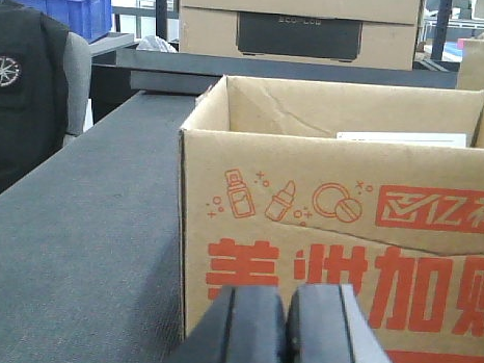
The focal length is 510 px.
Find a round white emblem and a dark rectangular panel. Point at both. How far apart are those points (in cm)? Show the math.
Round white emblem: pixel (2, 81), depth ≈ 104.2 cm
Dark rectangular panel: pixel (299, 37), depth ≈ 96.7 cm
Offset in the image plane ≈ 59.9 cm
Depth offset = 104.2 - 96.7 = 7.5 cm
Straight-line distance = √(offset in the image plane² + depth offset²) = √(59.9² + 7.5²) = 60.4 cm
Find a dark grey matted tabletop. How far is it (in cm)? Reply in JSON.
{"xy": [81, 257], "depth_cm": 43.0}
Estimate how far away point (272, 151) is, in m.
0.253
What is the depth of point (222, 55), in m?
0.975
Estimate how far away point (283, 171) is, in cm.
25.6
